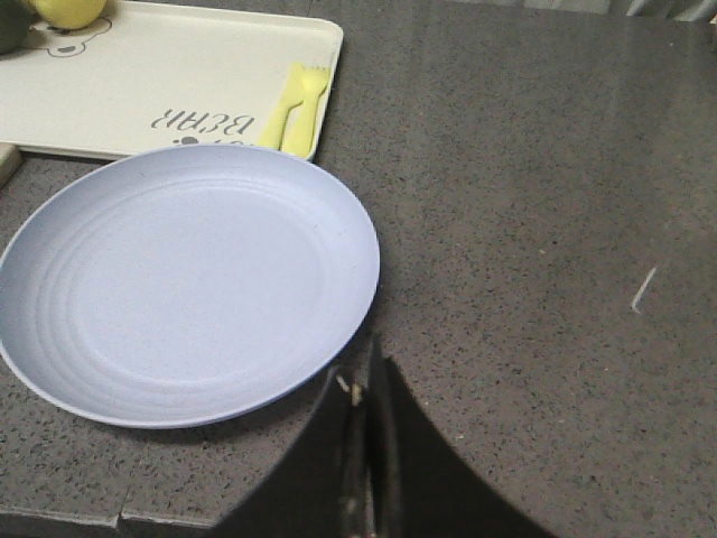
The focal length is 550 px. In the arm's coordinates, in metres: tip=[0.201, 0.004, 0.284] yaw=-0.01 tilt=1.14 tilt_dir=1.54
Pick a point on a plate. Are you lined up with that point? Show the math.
Plate: pixel (193, 279)
Spot straight below the gripper: below the picture
Gap right in the picture ≈ -0.108 m
Gap up in the picture ≈ 0.186 m
Picture right, in the arm's axes = (cos(yaw), sin(yaw)) = (cos(-0.01), sin(-0.01)) = (1.000, -0.010)
Picture up, in the arm's axes = (-sin(yaw), cos(yaw)) = (0.010, 1.000)
Move = gap right × picture right + gap up × picture up = -0.108 × (1.000, -0.010) + 0.186 × (0.010, 1.000) = (-0.106, 0.187) m
New position = tip + move = (0.201, 0.004) + (-0.106, 0.187) = (0.095, 0.191) m
Length of the move = √((-0.106)² + 0.187²) = 0.215 m
Lined up (within 0.02 m)? 0.215 ≥ 0.02, so no
